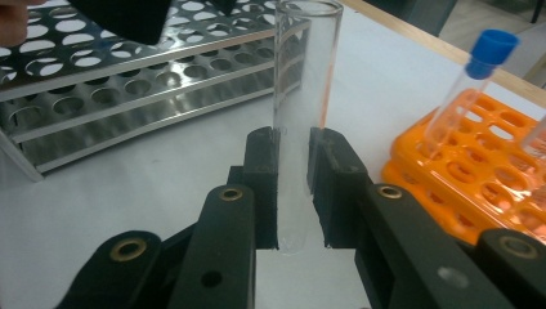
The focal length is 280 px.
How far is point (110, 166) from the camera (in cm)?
21.2
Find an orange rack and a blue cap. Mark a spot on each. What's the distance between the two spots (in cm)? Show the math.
Orange rack: at (473, 186), depth ≈ 17.0 cm
Blue cap: at (497, 41), depth ≈ 13.3 cm
Difference across the image ≈ 7.5 cm
Depth difference = 17.0 − 13.3 = 3.7 cm
Distance = √(difference across the image² + depth difference²) = √(7.5² + 3.7²) = 8.4 cm
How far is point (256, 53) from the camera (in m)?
0.252
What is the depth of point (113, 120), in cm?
21.2
